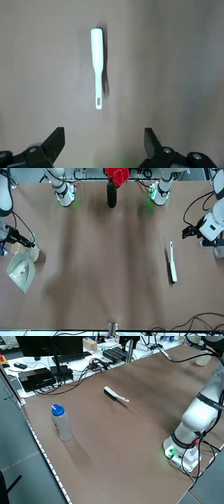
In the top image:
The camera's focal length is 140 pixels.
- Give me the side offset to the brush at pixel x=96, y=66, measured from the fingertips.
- 5.3 centimeters to the left
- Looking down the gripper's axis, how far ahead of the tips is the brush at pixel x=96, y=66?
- around 33.3 centimeters
